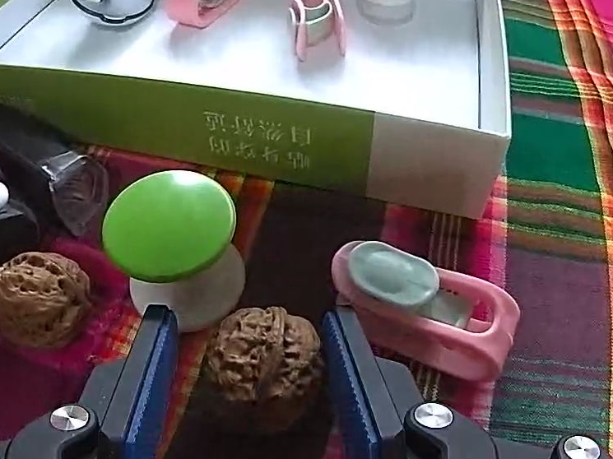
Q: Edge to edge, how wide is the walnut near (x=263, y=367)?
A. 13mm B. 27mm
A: B
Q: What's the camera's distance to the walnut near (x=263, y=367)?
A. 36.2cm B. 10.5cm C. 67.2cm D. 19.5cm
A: B
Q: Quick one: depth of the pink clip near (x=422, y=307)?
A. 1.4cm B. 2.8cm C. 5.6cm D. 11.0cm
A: D
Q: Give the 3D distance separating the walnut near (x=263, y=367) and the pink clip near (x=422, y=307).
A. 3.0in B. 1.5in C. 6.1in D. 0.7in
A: B
